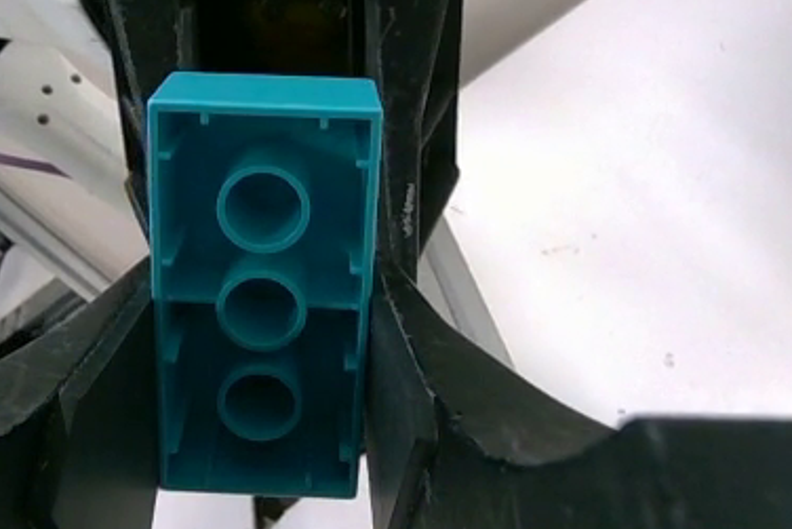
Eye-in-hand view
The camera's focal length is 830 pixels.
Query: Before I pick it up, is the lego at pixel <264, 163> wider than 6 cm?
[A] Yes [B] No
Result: [B]
